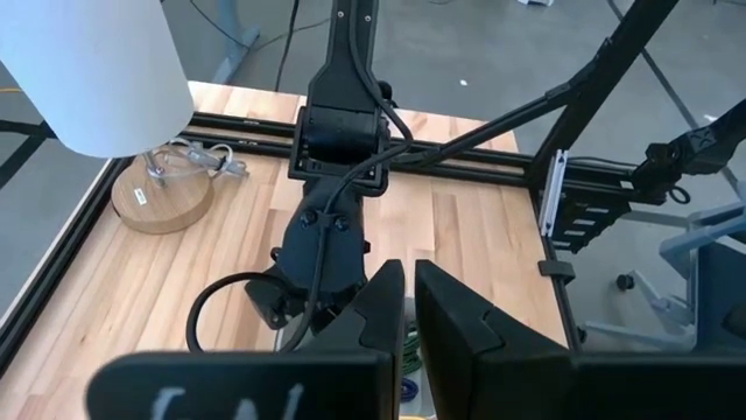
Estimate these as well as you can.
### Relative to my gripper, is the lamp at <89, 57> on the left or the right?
Left

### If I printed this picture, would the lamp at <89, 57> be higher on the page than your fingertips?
Yes

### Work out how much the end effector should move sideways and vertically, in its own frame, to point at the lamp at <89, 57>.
11.1 inches left, then 2.9 inches up

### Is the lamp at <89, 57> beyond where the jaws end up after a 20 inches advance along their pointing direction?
No

